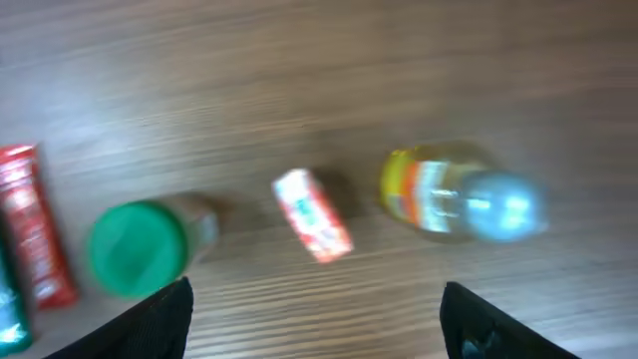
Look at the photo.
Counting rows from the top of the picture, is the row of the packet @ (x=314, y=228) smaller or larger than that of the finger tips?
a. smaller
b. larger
a. smaller
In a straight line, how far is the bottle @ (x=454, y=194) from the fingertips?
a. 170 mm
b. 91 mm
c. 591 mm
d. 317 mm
b. 91 mm
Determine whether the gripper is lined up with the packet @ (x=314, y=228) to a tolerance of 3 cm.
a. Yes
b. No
b. No
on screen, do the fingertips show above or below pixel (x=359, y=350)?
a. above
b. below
a. above
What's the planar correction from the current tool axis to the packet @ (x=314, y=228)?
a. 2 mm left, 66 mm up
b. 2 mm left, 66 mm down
b. 2 mm left, 66 mm down
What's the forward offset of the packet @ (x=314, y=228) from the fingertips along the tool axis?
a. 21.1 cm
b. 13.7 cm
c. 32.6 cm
b. 13.7 cm
